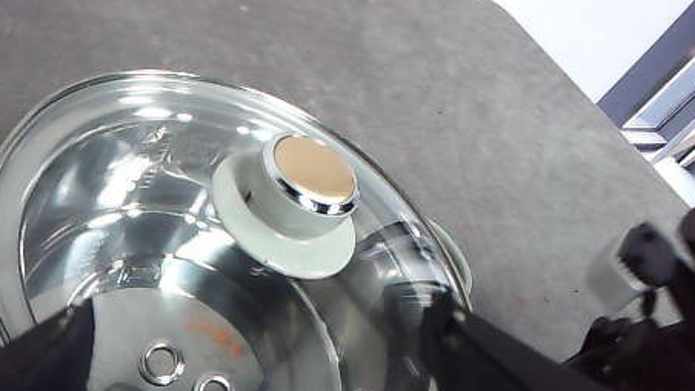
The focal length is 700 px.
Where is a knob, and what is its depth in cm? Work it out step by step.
Position in the image: (303, 193)
Opposite edges: (214, 206), (355, 206)
Size in pixels = 355 - 214 = 141 px
Real size ≈ 6.0 cm
Distance from the camera = focal length · real size / size in pixels = 700 · 6.0 / 141 = 29.8 cm
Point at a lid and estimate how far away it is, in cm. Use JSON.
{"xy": [203, 285], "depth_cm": 41.1}
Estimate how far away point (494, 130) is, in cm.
83.8
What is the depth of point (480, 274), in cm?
63.0
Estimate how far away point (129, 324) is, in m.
0.390
